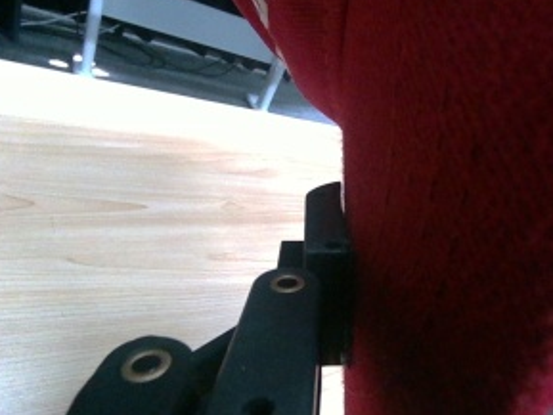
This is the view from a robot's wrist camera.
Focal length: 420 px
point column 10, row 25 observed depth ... 137 cm
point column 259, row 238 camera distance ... 35 cm
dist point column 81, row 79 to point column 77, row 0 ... 169 cm
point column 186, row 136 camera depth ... 43 cm
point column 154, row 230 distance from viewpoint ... 31 cm
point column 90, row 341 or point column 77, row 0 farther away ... Point column 77, row 0
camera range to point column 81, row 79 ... 43 cm
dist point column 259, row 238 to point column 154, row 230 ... 8 cm
